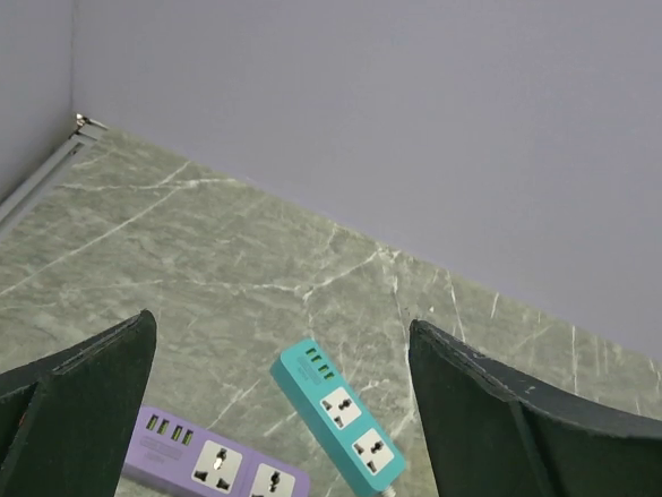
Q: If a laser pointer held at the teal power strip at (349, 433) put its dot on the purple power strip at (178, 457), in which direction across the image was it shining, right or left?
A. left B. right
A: A.
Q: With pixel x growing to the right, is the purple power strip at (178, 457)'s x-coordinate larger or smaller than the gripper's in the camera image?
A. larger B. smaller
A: B.
